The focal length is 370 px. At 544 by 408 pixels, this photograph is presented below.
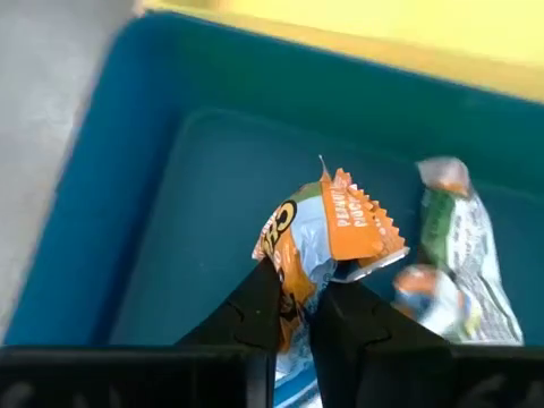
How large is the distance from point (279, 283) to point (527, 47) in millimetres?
187

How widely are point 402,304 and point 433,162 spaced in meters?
0.066

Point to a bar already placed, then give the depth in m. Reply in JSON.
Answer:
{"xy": [452, 255], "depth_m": 0.153}

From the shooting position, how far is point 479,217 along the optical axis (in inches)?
6.24

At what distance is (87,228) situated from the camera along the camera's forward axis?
0.144m

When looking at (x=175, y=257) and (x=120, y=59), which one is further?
(x=175, y=257)

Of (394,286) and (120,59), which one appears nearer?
(120,59)

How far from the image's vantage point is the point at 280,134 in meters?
0.190

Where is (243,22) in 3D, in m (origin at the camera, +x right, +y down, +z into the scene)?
(-0.016, -0.099, 0.199)

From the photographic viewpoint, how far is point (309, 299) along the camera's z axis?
8.1cm

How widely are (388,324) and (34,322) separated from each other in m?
0.126

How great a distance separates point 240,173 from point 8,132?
0.494 feet

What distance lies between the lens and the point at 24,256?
0.663 ft

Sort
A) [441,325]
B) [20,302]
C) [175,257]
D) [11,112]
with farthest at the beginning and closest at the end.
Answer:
[11,112] → [175,257] → [441,325] → [20,302]

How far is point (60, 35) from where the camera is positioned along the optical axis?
223mm

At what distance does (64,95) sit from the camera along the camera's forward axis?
0.709 ft

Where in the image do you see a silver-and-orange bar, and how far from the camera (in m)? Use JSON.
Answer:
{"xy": [328, 231], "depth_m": 0.083}

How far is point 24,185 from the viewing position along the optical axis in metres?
0.210

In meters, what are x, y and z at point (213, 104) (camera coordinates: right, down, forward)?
(-0.030, -0.051, 0.190)
